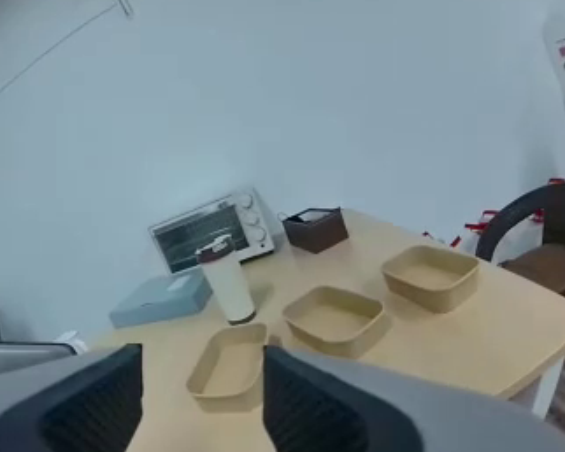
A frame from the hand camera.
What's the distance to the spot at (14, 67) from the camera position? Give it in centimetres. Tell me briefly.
The spot at (14, 67) is at a depth of 85.5 cm.
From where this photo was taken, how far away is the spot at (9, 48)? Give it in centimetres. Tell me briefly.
The range from the camera to the spot at (9, 48) is 82.0 cm.
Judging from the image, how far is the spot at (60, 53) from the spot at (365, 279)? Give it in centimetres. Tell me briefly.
The Euclidean distance from the spot at (60, 53) to the spot at (365, 279) measures 168.0 cm.
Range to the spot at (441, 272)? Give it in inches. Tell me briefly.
The spot at (441, 272) is at a depth of 19.5 in.
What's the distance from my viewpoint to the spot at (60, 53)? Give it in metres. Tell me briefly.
Along the camera's viewing axis, the spot at (60, 53) is 0.899 m out.
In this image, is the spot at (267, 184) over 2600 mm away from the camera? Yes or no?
No.
